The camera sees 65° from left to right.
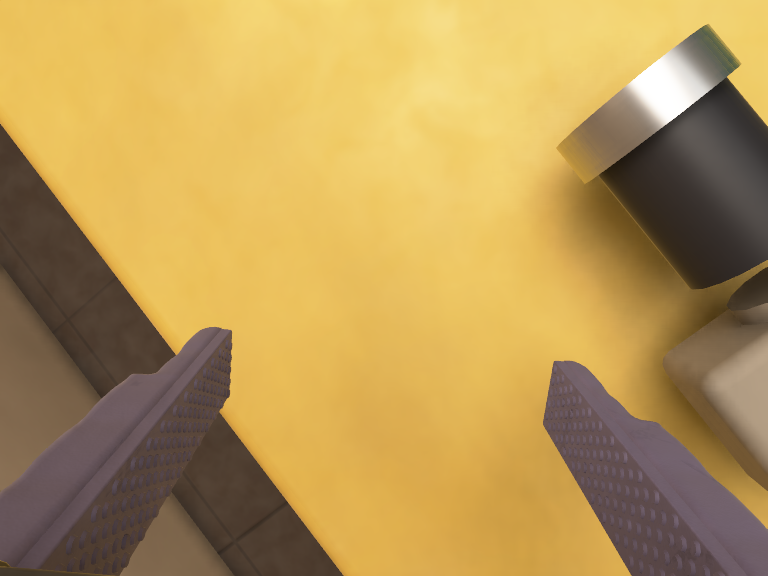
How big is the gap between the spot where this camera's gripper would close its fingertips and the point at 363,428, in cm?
8.3

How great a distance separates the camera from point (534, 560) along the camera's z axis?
0.27 meters

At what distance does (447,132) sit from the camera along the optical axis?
266mm

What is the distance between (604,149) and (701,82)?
3.1 centimetres

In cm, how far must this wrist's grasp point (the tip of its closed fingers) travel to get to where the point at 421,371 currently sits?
7.1

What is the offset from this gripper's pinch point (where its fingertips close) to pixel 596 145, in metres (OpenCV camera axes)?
(0.064, -0.075, -0.017)

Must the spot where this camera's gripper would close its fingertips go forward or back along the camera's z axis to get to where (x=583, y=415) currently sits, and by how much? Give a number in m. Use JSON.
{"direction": "back", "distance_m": 0.034}

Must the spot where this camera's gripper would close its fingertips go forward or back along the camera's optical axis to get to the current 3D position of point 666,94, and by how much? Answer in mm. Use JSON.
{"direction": "back", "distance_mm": 32}

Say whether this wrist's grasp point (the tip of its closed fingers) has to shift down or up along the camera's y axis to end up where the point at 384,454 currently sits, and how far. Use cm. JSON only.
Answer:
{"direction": "down", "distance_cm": 4.6}

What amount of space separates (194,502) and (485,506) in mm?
936

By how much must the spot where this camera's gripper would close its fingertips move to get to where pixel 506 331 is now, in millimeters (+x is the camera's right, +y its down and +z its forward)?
(52, -11, 62)

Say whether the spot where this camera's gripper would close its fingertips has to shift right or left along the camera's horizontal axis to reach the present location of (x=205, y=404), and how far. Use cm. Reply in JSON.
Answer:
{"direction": "left", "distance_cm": 5.3}

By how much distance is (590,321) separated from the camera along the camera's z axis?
0.861 ft

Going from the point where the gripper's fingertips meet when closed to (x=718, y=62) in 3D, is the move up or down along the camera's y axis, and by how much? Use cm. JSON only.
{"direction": "up", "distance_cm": 9.6}

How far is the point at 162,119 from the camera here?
0.938ft

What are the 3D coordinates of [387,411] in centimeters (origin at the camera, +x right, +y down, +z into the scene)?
(0.2, 5.7, 27.8)

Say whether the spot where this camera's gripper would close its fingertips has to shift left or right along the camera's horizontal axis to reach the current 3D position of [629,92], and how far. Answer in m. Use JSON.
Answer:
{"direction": "right", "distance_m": 0.070}

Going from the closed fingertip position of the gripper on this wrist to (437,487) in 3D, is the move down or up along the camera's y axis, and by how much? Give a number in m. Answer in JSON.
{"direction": "down", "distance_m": 0.061}

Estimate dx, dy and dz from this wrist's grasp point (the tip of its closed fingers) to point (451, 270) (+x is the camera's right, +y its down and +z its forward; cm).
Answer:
(2.8, -3.8, 6.4)
